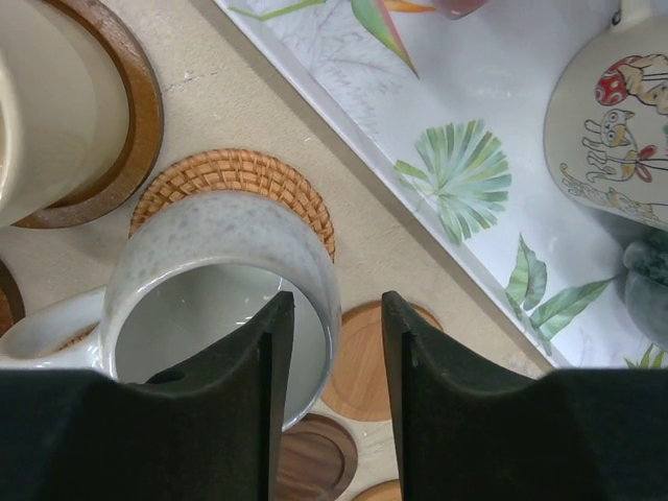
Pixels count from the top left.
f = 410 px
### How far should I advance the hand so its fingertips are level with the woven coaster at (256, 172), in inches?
3.2

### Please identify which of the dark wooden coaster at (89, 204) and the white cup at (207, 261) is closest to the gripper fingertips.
white cup

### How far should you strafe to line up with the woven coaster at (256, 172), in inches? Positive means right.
-1.6

